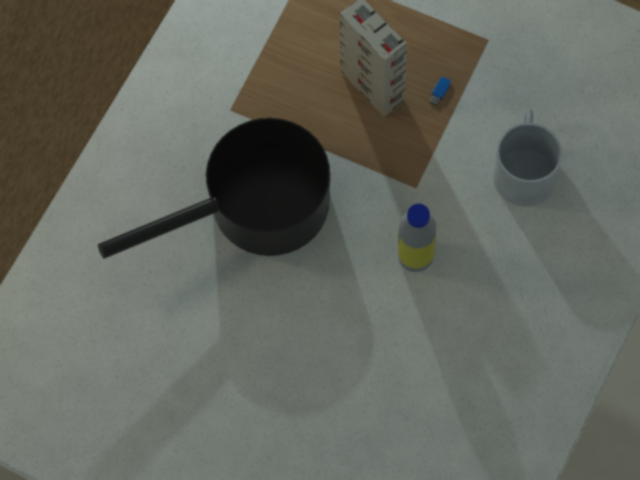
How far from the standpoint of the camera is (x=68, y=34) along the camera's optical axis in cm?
312.8

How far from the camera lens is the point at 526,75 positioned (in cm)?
285.8

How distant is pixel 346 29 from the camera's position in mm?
2721

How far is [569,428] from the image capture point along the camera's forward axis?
2.663 metres

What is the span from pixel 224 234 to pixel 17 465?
42.6cm

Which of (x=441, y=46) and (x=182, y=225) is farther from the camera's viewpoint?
(x=441, y=46)

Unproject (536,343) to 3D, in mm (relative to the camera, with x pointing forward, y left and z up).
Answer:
(2708, -295, -141)

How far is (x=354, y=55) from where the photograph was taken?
276.6 cm

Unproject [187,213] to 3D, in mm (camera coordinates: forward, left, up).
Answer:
(2679, 178, 36)

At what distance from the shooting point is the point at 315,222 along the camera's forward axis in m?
2.723

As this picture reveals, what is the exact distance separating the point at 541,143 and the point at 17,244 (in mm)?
1001

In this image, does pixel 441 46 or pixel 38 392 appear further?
pixel 441 46

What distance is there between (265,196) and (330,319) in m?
0.203

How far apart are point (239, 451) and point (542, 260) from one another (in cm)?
49.6

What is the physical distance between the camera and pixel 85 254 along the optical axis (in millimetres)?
2769

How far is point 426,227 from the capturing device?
2.636m

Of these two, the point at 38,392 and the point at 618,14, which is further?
the point at 618,14
